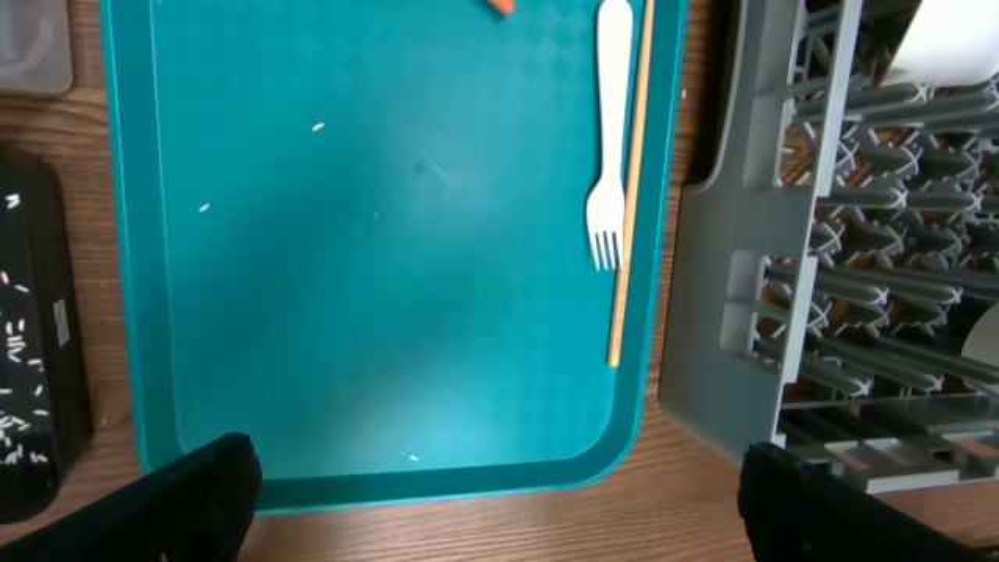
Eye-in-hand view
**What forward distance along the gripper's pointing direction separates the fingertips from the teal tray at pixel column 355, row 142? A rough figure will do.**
22 cm.

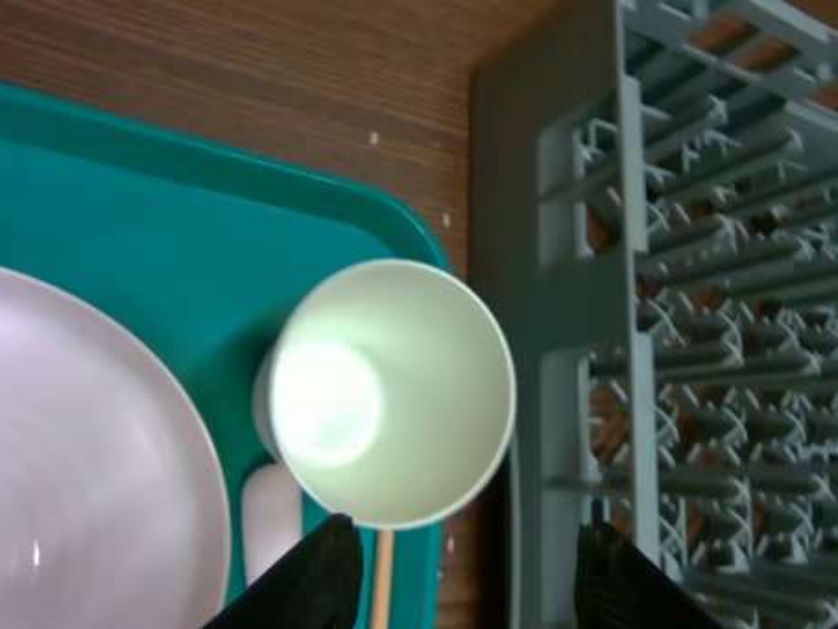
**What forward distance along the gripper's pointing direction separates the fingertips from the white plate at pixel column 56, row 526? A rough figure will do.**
8 cm.

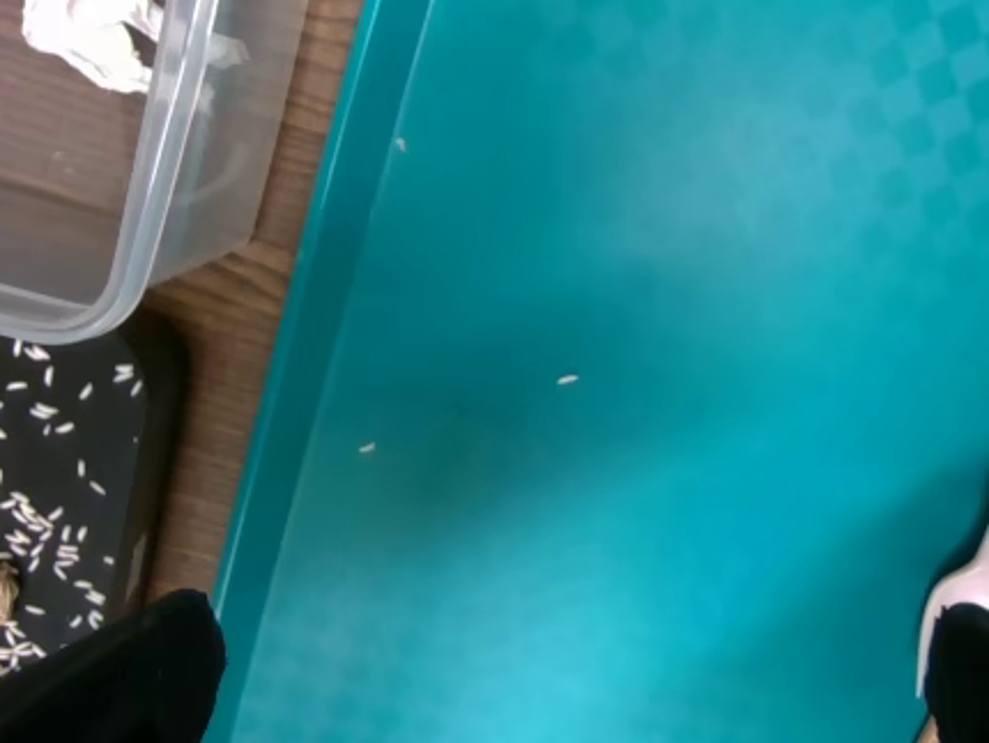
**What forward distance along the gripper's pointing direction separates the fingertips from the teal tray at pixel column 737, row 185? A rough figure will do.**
18 cm.

